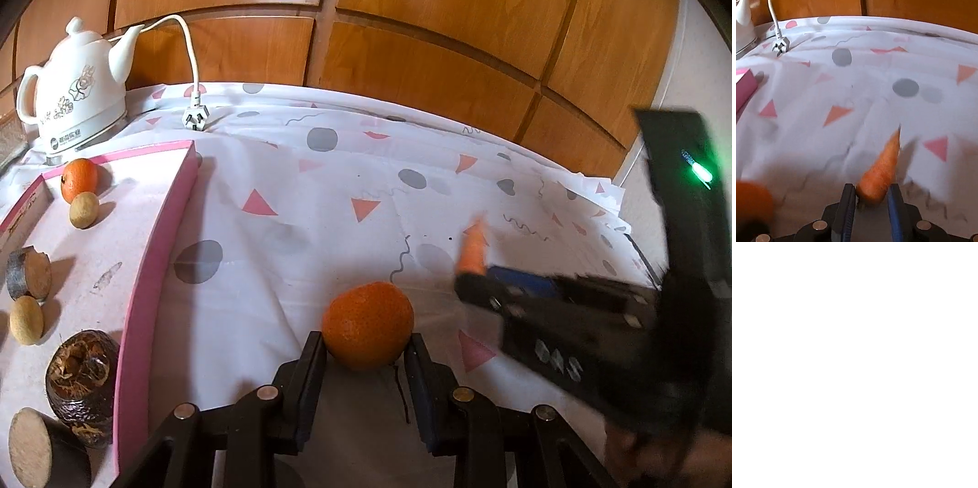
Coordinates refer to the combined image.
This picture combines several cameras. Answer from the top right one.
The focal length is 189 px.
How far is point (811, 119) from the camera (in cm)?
18.5
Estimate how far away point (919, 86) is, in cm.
21.2
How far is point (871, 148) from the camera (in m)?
0.161
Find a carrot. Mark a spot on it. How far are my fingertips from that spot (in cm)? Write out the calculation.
Where the fingertips would meet: pixel (872, 190), depth ≈ 12.9 cm
Carrot: pixel (879, 170), depth ≈ 13.1 cm
Ahead = object depth − fingertip depth = 13.1 − 12.9 = 0.2 cm
Right of the fingertips ≈ 0.5 cm
Down from the fingertips ≈ -1.4 cm
Straight-line distance = √(ahead² + right² + down²) = √(0.2² + 0.5² + (-1.4)²) = 1.5 cm
